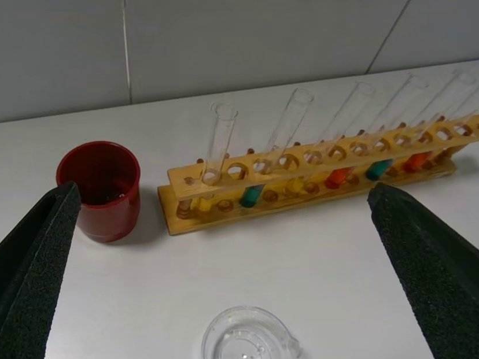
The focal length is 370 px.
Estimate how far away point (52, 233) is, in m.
0.099
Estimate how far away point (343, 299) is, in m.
0.420
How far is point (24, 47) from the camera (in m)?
0.431
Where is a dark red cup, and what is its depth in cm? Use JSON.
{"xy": [100, 188], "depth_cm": 44.4}
